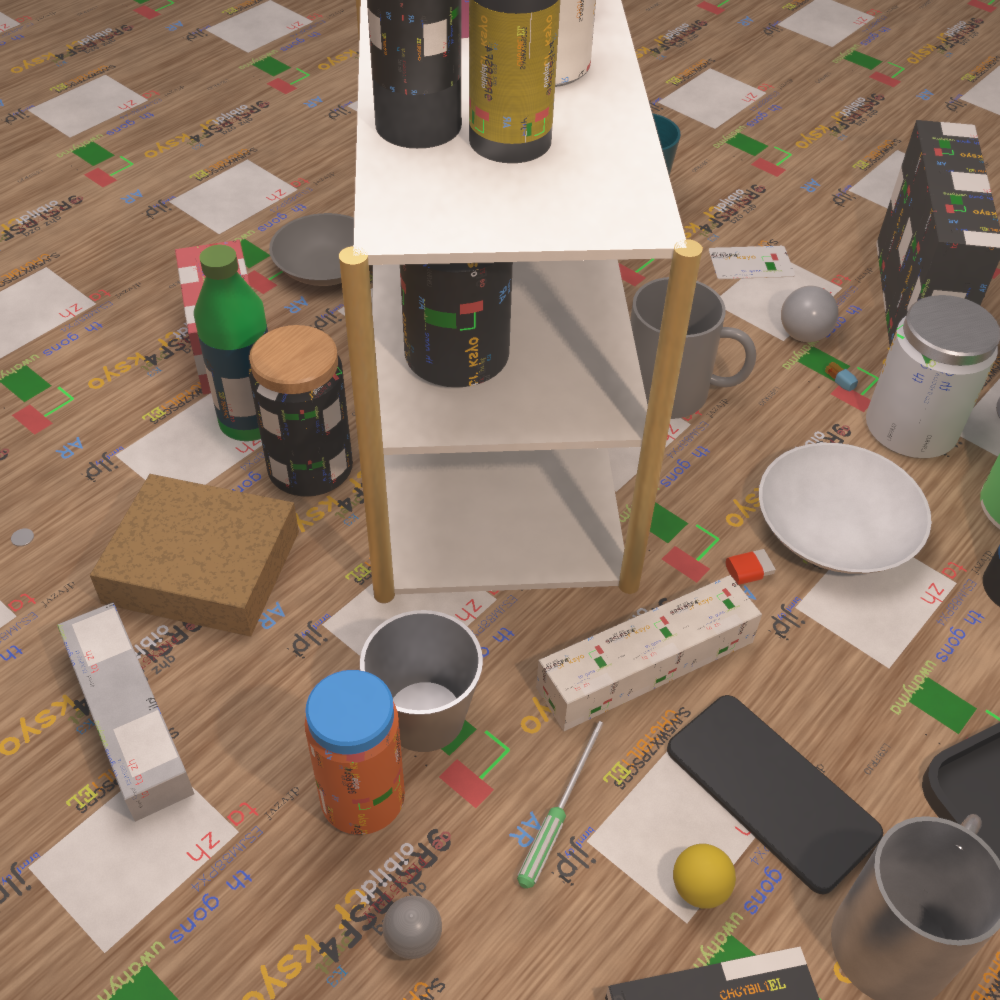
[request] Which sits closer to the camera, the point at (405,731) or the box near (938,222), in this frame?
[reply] The point at (405,731).
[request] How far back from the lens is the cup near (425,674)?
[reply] ~91.8cm.
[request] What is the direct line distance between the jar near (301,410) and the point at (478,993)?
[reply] ~46.7cm.
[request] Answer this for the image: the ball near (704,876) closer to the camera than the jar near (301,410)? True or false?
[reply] True.
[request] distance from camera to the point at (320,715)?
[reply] ~75.6cm.
